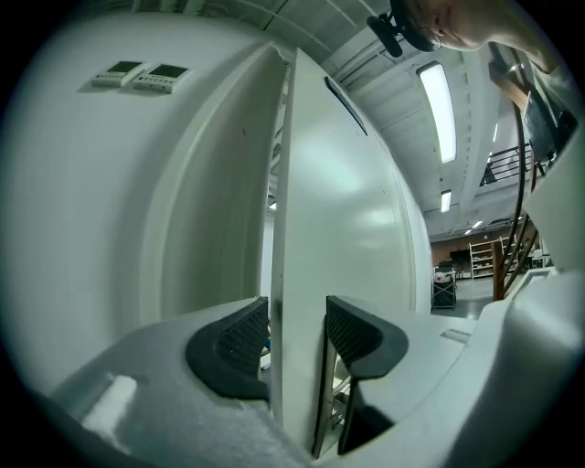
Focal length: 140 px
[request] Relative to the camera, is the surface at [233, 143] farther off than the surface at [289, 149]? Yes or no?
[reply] yes
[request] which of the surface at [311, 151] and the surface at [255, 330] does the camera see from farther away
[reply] the surface at [311, 151]
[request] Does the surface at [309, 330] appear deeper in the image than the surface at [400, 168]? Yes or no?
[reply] no
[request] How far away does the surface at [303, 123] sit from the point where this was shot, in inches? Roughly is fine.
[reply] 6 inches
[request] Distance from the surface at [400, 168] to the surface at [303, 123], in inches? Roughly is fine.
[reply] 73 inches
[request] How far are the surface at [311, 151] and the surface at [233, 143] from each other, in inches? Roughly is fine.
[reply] 4 inches
